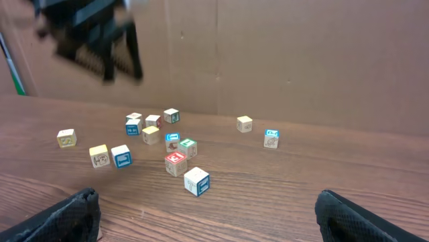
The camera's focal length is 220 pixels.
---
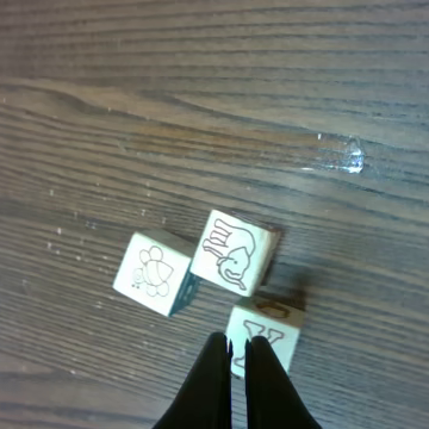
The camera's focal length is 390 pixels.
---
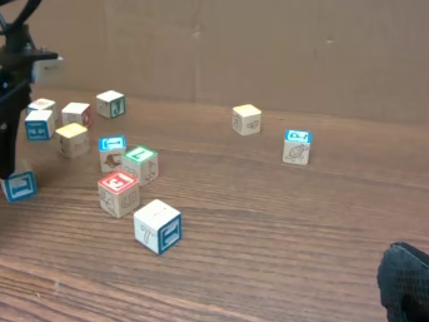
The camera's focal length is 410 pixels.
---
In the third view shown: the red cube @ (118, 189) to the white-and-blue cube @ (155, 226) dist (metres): 0.07
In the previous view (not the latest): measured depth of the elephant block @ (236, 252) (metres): 0.17
